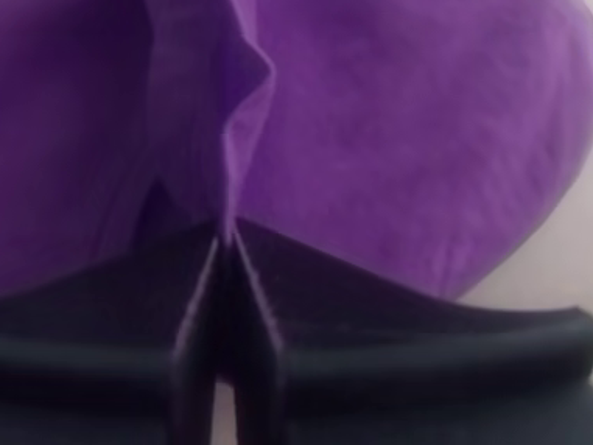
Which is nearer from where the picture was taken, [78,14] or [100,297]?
[100,297]

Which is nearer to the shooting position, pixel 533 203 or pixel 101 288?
pixel 101 288

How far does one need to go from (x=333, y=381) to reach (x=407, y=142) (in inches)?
4.00

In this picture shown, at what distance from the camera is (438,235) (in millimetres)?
138

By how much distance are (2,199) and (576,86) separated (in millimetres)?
177

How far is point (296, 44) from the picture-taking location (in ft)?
0.431

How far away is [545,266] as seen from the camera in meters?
0.199

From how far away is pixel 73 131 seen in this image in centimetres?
14.6

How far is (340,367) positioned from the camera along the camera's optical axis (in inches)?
1.62

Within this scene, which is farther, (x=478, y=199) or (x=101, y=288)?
(x=478, y=199)

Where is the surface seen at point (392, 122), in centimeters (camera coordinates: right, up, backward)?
(2.5, 2.5, -13.4)

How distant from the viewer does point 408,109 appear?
0.134 meters

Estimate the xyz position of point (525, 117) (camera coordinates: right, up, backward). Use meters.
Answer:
(0.066, 0.027, -0.141)

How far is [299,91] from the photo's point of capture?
0.130m

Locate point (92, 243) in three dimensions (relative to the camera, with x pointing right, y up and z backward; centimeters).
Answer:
(-5.8, -0.8, -14.6)

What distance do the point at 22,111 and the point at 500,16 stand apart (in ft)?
0.471

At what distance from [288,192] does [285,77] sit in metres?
0.029

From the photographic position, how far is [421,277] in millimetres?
138

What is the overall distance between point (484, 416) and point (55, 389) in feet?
0.117

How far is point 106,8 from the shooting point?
14.4cm
